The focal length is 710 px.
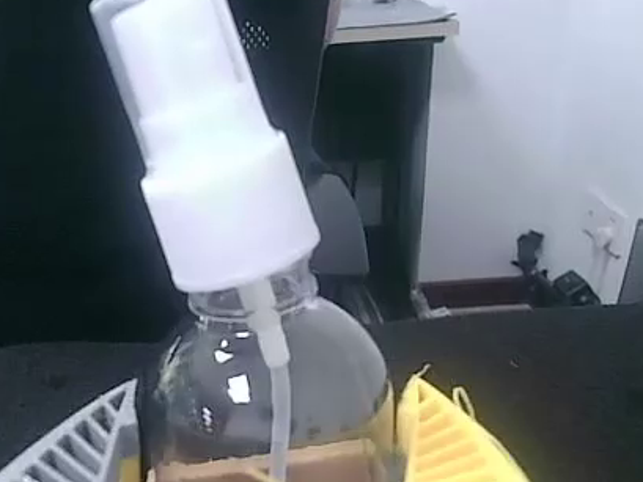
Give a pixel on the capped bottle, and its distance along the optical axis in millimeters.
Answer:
(258, 361), 105 millimeters

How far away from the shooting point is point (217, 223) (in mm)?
101

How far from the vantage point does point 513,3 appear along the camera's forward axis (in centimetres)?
152.1

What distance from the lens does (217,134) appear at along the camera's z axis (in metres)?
0.102

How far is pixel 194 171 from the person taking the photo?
0.101 metres

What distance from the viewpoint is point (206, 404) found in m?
0.107
